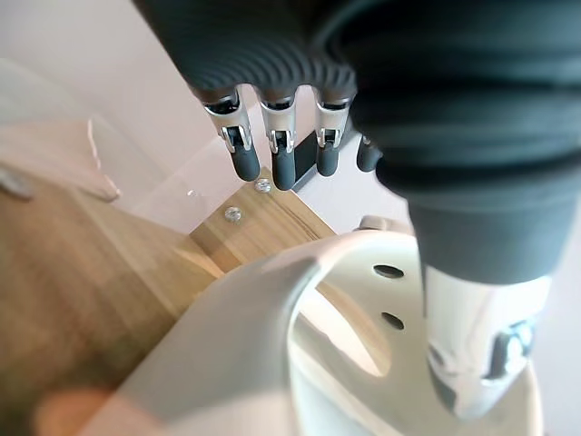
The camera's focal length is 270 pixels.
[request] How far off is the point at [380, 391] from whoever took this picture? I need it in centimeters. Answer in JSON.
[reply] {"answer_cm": 12.3}
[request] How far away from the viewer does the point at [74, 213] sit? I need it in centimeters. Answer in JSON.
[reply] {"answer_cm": 6.7}
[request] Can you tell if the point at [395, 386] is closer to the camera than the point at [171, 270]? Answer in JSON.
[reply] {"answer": false}
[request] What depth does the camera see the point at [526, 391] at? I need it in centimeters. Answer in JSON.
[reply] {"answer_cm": 10.0}
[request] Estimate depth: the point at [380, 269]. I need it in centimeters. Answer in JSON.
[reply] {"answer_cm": 11.5}
